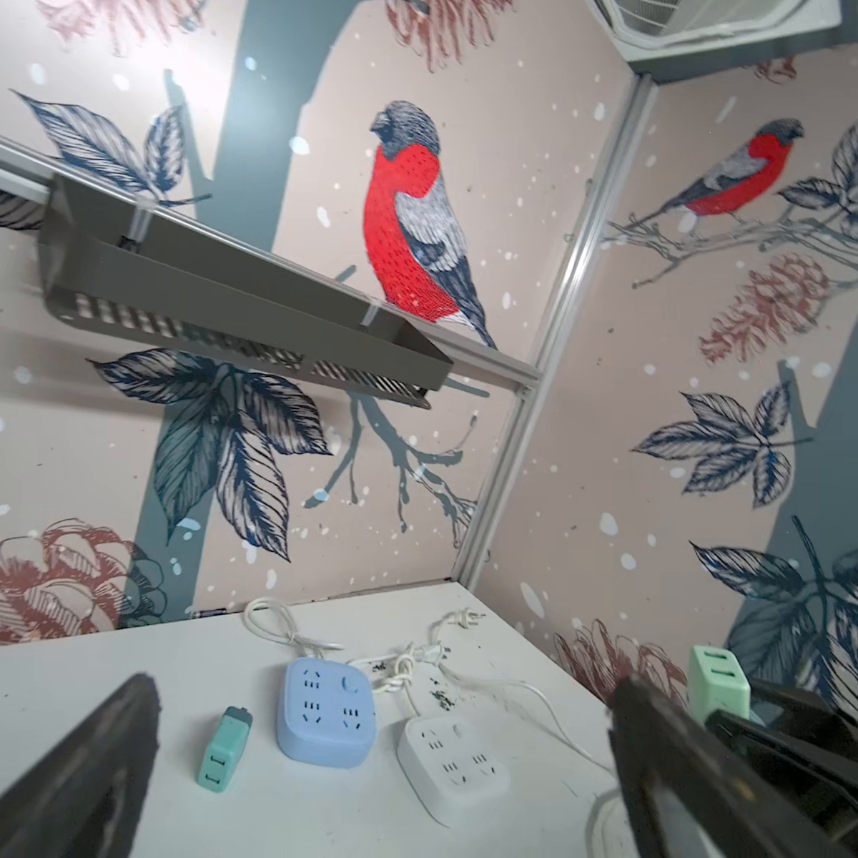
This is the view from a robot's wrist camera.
From where the picture was taken, the held plug is about 300mm away.
The blue square socket has a width of 102mm.
